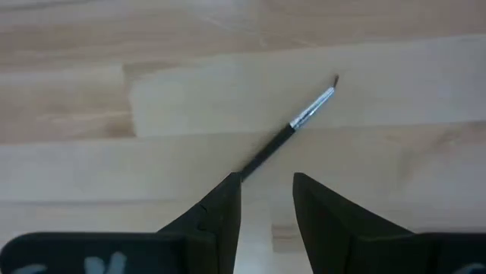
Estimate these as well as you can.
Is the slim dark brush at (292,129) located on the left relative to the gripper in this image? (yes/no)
no
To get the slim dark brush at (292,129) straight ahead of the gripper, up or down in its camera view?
up
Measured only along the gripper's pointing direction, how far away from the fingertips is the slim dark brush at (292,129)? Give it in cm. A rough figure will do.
approx. 4 centimetres
